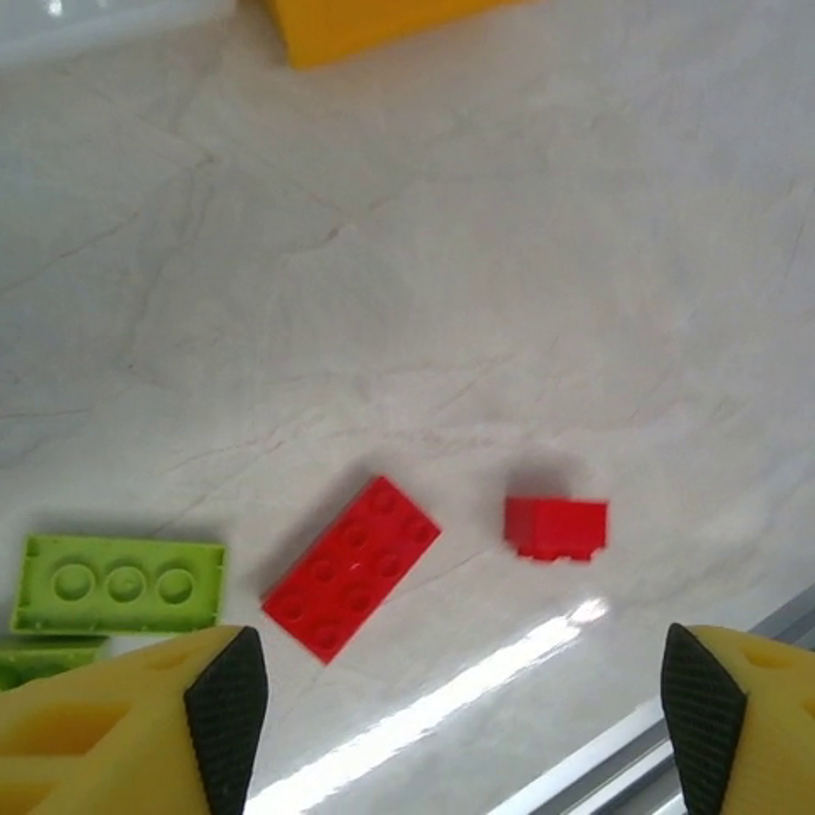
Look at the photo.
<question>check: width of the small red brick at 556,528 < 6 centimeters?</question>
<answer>Yep</answer>
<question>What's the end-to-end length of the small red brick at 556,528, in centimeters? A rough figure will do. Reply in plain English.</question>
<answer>Taking its longest dimension, the small red brick at 556,528 measures about 4 centimeters.</answer>
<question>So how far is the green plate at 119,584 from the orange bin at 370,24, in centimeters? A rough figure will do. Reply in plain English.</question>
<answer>The green plate at 119,584 and the orange bin at 370,24 are 22 centimeters apart.</answer>
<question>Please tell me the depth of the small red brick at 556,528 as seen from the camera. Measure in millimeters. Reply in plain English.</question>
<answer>The z-distance from the camera to the small red brick at 556,528 is 251 millimeters.</answer>
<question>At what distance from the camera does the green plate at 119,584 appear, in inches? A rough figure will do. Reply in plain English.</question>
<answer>The green plate at 119,584 sits 9 inches from the camera.</answer>
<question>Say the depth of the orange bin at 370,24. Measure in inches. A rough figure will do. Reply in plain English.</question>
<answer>In camera coordinates, the orange bin at 370,24 has a depth of 10 inches.</answer>
